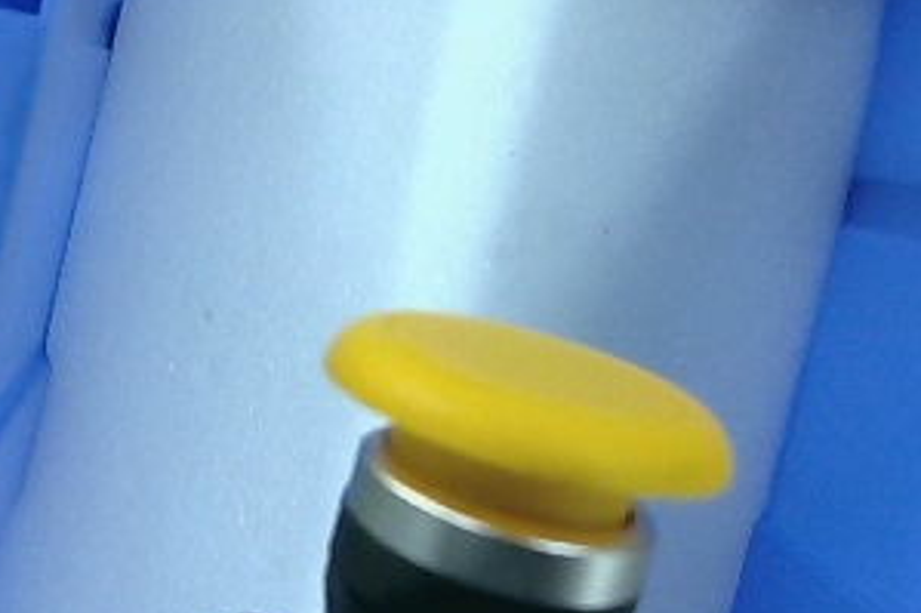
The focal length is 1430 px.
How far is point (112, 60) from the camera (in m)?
0.330
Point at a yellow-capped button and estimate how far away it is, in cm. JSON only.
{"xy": [522, 426], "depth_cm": 14.2}
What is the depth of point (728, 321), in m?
0.344
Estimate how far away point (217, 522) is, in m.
0.336
